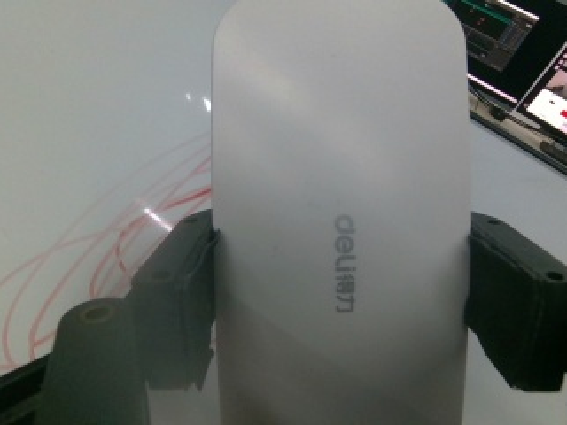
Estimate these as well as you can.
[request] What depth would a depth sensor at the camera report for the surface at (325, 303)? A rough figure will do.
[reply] 86 mm
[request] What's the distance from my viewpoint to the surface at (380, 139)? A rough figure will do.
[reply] 85 mm
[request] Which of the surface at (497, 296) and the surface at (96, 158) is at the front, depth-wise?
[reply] the surface at (497, 296)
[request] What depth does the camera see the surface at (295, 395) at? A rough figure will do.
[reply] 89 mm
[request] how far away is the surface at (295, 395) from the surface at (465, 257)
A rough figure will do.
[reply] 50 mm
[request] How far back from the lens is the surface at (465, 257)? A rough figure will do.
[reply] 86 mm
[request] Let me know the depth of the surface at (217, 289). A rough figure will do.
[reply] 89 mm
